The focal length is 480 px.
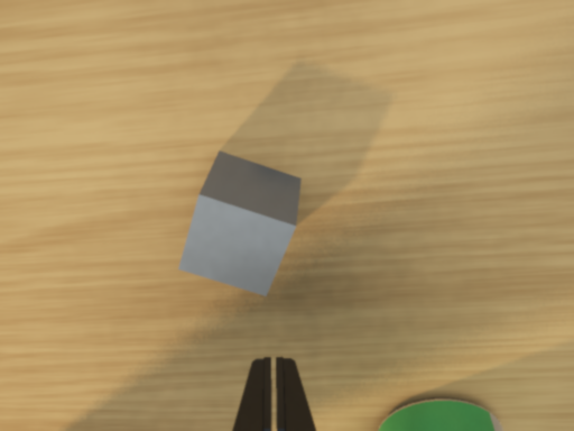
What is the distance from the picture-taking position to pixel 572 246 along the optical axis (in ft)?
0.623

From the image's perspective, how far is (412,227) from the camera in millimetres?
191

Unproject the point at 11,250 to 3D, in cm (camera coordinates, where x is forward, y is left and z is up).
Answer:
(21.4, 12.3, -1.6)

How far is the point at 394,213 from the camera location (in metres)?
0.188

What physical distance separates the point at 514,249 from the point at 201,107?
13.5 centimetres

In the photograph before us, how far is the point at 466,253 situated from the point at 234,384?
5.39 inches

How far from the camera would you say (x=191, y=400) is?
262mm

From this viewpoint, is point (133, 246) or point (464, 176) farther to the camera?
point (133, 246)

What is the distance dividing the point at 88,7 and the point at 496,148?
0.480ft

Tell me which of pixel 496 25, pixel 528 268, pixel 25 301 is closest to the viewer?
pixel 496 25

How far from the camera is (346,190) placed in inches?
7.24

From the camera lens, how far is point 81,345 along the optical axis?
9.61 inches

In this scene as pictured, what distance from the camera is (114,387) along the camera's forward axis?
261 millimetres

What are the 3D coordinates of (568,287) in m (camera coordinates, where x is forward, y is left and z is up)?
(0.201, -0.118, -0.030)

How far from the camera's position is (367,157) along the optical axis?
0.577ft

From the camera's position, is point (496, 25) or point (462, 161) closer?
point (496, 25)

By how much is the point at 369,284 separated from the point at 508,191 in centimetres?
6.8
